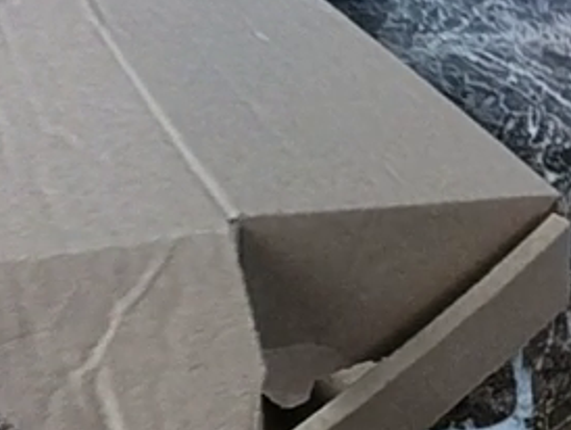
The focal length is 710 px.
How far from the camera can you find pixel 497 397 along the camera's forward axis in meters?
0.21

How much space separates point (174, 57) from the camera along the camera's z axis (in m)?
0.16

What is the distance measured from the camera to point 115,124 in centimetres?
13.1

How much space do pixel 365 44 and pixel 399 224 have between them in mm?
83

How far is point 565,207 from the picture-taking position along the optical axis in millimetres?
233

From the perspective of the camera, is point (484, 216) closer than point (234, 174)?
No

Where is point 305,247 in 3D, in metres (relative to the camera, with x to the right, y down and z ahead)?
(0.004, 0.006, 0.127)

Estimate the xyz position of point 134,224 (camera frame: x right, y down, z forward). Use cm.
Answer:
(-2.3, 0.2, 10.9)

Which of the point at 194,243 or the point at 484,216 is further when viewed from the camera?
the point at 484,216

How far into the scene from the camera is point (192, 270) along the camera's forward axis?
0.11 m

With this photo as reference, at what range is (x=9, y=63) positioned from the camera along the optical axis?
0.464ft

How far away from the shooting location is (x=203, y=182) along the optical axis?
122mm

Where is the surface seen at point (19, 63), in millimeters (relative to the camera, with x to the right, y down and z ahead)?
(-56, -30, 141)

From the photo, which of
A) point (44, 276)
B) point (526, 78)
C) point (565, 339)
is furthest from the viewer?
point (526, 78)

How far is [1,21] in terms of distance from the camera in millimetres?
155

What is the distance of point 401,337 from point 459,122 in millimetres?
57

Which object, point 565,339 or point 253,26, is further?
point 565,339

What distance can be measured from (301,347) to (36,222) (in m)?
0.06

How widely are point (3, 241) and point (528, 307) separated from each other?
5.14 inches

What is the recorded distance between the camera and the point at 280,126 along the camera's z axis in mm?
145

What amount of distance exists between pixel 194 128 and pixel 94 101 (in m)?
0.02

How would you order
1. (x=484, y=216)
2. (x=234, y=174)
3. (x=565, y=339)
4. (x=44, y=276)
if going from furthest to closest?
(x=565, y=339) > (x=484, y=216) > (x=234, y=174) > (x=44, y=276)

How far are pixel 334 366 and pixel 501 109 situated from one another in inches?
5.78
